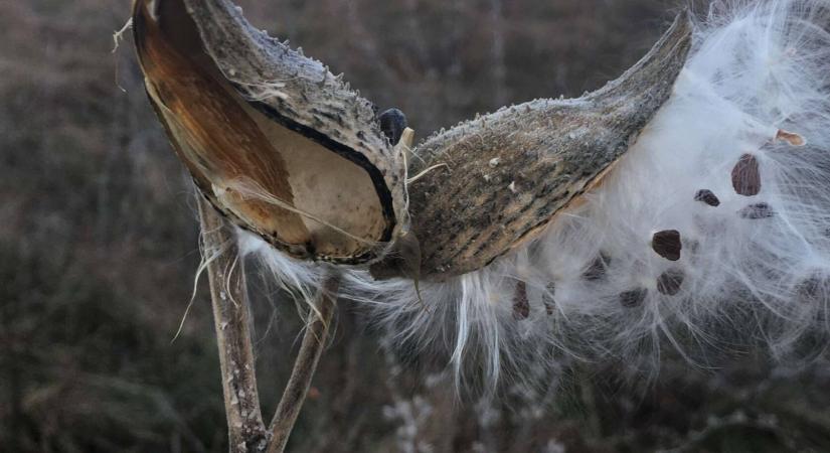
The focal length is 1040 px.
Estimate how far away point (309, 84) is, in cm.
20.7
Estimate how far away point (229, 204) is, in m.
0.218
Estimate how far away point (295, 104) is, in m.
0.205
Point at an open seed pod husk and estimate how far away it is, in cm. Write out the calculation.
Pixel: (529, 163)
Edge pixels: (372, 269), (689, 48)
Span in the image = √((689 − 372)² + (269 − 48)²) = 386 px
Physical span ≈ 8.8 cm
Distance = focal length × physical span / span in the image = 1040 × 8.8 / 386 = 23.7 cm
